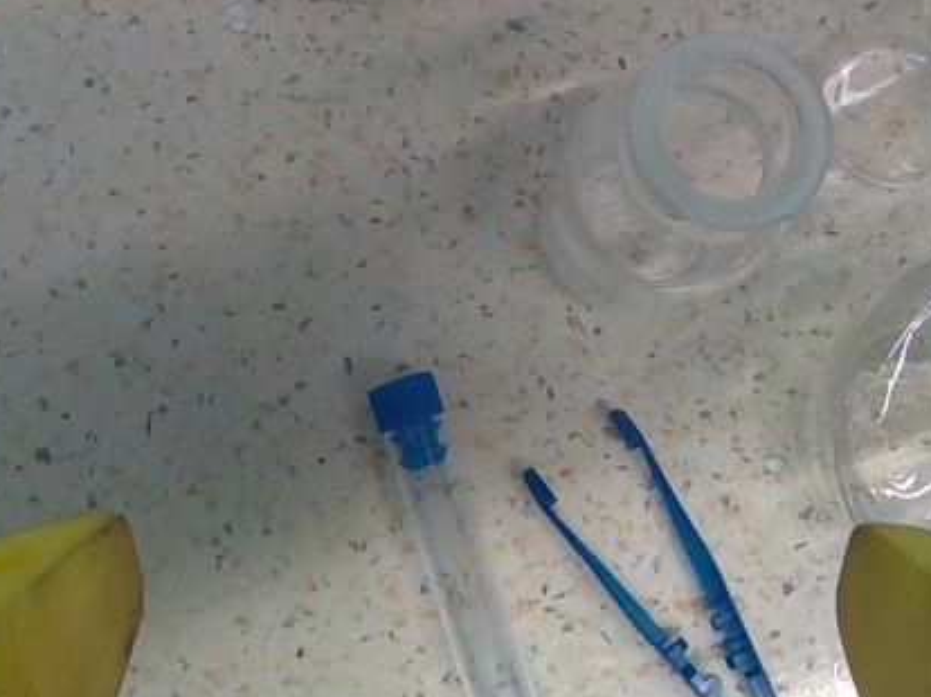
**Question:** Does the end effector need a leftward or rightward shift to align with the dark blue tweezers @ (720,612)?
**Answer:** Hmm, right.

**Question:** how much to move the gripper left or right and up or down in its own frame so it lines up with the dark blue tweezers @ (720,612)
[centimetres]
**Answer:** It's 5.3 cm right and 8.9 cm down.

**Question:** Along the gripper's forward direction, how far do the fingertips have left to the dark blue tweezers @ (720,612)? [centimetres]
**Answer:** Around 7.1 cm forward.

